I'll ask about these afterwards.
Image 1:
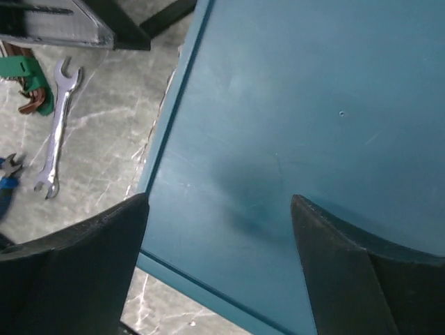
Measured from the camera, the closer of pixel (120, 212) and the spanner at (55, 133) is pixel (120, 212).
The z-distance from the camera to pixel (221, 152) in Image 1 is nineteen centimetres.
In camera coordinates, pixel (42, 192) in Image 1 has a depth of forty-five centimetres.
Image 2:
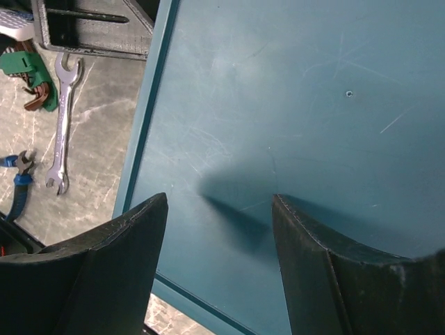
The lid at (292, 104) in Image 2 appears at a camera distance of fourteen centimetres.
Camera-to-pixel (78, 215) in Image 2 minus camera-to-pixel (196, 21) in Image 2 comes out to twenty-nine centimetres.
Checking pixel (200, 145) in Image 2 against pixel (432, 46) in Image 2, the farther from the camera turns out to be pixel (200, 145) in Image 2.
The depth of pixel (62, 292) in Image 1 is seven centimetres.
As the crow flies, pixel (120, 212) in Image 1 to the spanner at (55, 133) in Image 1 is thirty-nine centimetres.
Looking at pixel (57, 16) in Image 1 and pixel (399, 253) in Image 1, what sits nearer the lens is pixel (399, 253) in Image 1.
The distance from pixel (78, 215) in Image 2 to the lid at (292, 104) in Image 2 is forty-two centimetres.
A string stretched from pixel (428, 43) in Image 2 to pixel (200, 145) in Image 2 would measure twelve centimetres.
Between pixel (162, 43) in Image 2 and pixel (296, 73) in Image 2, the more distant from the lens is pixel (162, 43) in Image 2.
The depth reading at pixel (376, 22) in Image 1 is sixteen centimetres.
